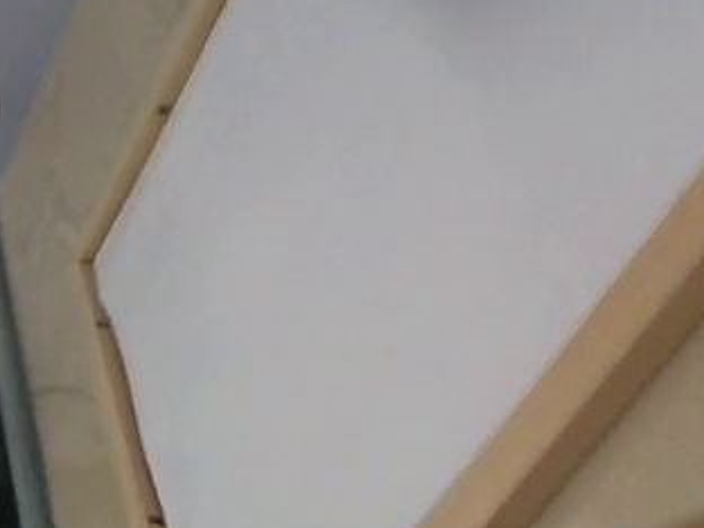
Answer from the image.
Query: Along the viewing direction, how far away is pixel 549,393 (m)?
Result: About 0.224 m
Query: In this picture, how far from the camera is pixel 542,472 (m)?
Result: About 0.223 m
Query: If I drew a straight line from pixel 614,1 to pixel 542,472, how long would it be (m)?
Result: About 0.136 m
Query: Pixel 454,450 is how far from the camera (m)?
Result: About 0.259 m
